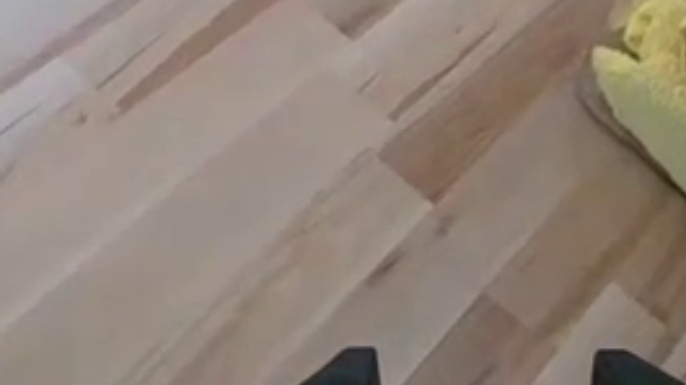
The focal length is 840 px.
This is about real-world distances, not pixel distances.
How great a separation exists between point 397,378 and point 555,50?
214mm

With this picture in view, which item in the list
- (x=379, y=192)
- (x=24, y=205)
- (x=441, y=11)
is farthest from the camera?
(x=441, y=11)

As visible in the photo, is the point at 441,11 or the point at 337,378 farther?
the point at 441,11

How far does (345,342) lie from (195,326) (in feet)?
0.21

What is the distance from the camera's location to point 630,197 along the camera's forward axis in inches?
16.73

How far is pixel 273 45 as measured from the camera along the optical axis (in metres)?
0.44

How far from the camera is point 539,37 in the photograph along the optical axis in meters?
0.47

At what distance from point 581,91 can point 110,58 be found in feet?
0.80

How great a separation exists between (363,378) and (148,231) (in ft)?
0.97

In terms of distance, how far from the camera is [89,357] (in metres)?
0.35

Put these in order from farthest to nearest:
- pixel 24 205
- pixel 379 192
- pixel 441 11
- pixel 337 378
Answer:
pixel 441 11 → pixel 379 192 → pixel 24 205 → pixel 337 378

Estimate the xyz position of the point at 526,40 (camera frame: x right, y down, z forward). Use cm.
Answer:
(10.3, -8.5, 46.6)

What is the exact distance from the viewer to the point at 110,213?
14.90 inches

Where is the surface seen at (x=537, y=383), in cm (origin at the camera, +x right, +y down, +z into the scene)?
(8.8, 8.6, 36.8)

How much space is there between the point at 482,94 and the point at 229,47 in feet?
0.43

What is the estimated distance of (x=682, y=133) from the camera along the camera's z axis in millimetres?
412

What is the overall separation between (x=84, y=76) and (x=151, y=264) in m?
0.10

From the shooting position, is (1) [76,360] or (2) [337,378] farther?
(1) [76,360]

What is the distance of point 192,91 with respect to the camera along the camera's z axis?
1.364 feet

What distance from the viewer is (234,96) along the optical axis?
41.8 centimetres

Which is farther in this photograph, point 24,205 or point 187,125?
point 187,125

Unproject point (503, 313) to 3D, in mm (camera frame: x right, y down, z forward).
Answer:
(75, 57, 382)

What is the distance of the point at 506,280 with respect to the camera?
392mm
